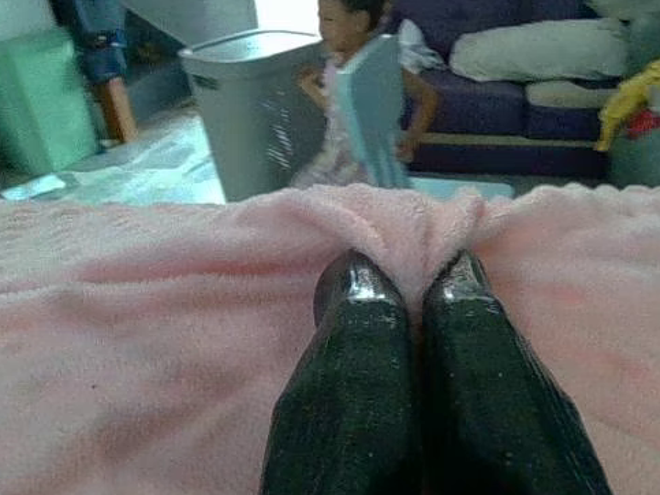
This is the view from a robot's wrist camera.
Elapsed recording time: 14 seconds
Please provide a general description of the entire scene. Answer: Two dark gripper fingers extend from the bottom of the image and gather a fold of soft pink fabric. Behind the fabric is a room containing a large grey bin, a light blue chair, and a dark purple sofa with a pale cushion. A child is near the chair, and the background is somewhat blurred.
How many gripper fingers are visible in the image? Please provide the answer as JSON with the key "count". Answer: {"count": 2}
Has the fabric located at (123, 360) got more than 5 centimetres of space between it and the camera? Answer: Yes
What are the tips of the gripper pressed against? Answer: A pink, soft-looking fabric.
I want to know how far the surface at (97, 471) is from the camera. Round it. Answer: Roughly 9 centimetres
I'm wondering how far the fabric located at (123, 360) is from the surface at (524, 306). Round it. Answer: Roughly 8 centimetres
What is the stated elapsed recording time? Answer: 14 seconds
